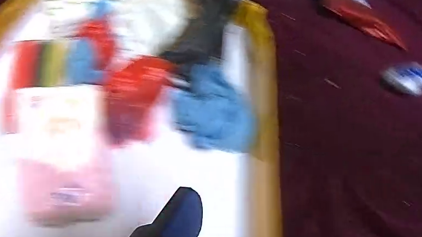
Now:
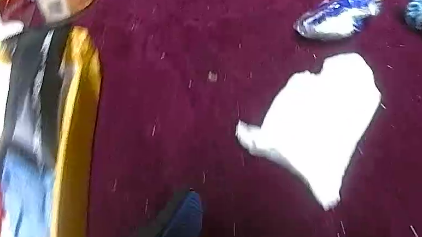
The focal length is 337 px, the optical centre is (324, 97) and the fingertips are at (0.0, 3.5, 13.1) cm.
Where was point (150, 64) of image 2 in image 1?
[287, 53]
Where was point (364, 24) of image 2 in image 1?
out of view
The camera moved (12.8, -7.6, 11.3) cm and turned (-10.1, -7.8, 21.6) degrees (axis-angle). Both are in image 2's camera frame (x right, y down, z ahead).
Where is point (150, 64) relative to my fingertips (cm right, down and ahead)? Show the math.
Match in image 1: (287, 53)
Lens distortion: too large to triangulate
Estimated depth ≈ 25.7 cm
Right of the camera ≈ -14.8 cm
Down from the camera ≈ -2.8 cm
Offset = (right, down, depth) - fingertips = (-14.8, -2.8, 25.7) - (0.0, 3.5, 13.1) = (-14.8, -6.3, 12.6) cm
Between the fingers? no
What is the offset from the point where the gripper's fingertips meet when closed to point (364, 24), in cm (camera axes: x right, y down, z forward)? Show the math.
Match in image 1: out of view, so can't triangulate
Estimated depth ≈ 32.7 cm
Right of the camera = (x - centre x) × depth / focal length = (364 - 324) × 32.7 / 337 = 3.9 cm
Down from the camera = (y - centre y) × depth / focal length = (24 - 97) × 32.7 / 337 = -7.1 cm
Offset = (right, down, depth) - fingertips = (3.9, -7.1, 32.7) - (0.0, 3.5, 13.1) = (3.9, -10.6, 19.6) cm
Between the fingers? no
